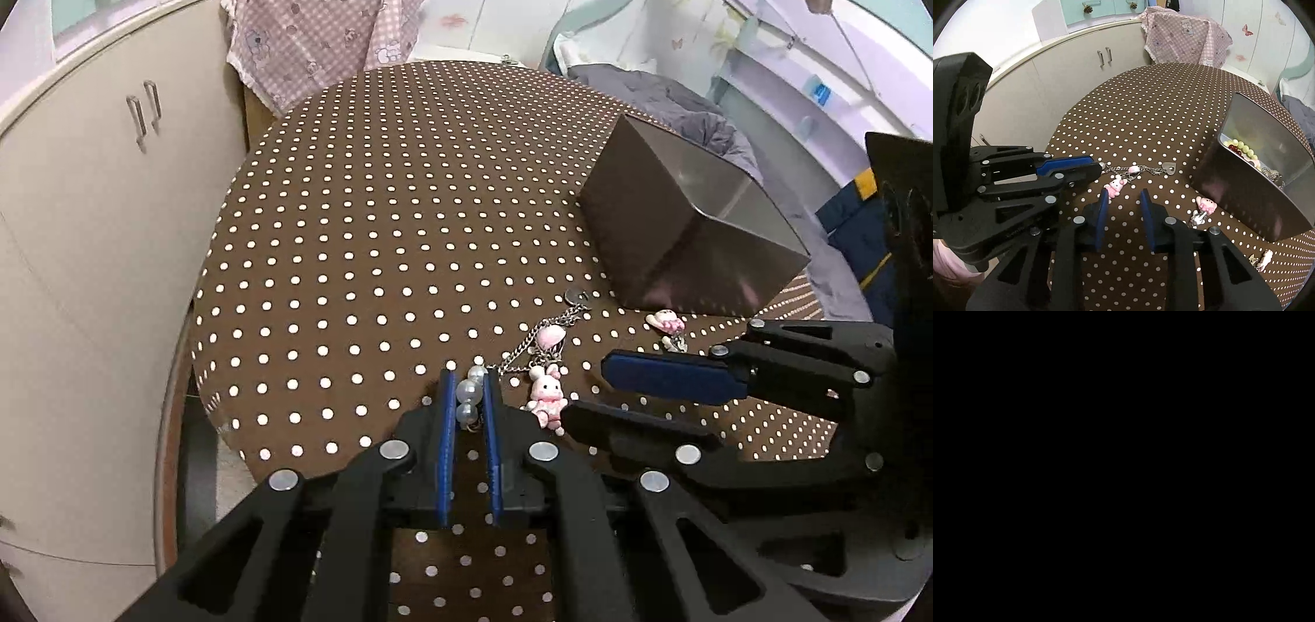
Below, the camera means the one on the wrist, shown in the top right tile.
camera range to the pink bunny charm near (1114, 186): 14 centimetres
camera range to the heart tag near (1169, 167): 14 centimetres
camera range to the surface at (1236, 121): 13 centimetres
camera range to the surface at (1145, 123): 18 centimetres
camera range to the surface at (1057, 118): 67 centimetres
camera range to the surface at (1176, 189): 13 centimetres
